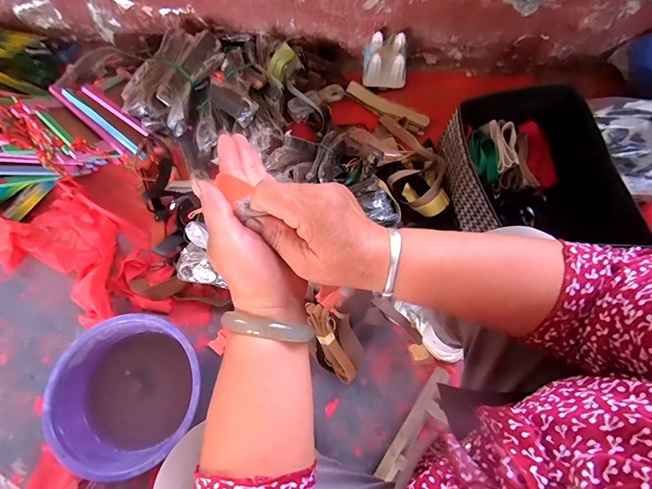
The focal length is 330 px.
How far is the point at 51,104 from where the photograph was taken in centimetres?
77.7

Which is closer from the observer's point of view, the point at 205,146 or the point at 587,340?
the point at 587,340

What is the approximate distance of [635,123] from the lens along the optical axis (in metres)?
0.81

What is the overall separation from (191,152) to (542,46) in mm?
1035

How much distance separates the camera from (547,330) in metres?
0.28

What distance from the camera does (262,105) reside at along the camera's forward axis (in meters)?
0.88

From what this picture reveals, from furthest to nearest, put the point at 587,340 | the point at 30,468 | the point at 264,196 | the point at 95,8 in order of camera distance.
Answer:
the point at 95,8 > the point at 30,468 > the point at 587,340 > the point at 264,196

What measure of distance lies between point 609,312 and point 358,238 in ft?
0.63

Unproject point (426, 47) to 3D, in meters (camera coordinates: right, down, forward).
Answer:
(0.300, -0.590, 0.995)

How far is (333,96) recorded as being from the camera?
978mm

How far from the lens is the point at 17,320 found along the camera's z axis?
81.0cm

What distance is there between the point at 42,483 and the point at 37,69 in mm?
1075

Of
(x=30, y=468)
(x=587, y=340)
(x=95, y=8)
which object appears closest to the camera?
(x=587, y=340)

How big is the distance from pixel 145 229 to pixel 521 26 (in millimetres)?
1149

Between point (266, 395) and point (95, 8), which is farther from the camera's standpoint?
point (95, 8)

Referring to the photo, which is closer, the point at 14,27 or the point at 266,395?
the point at 266,395

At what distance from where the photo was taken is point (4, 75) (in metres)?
0.92

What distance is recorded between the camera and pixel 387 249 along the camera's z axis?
262 mm

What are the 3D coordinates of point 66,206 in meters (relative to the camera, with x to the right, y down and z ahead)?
(-0.686, -0.101, 0.880)

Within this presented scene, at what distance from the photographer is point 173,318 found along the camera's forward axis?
31.31 inches

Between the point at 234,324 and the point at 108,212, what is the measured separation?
2.647 ft

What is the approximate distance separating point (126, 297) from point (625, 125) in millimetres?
1296

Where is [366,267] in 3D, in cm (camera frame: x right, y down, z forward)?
(3.0, 1.8, 25.0)
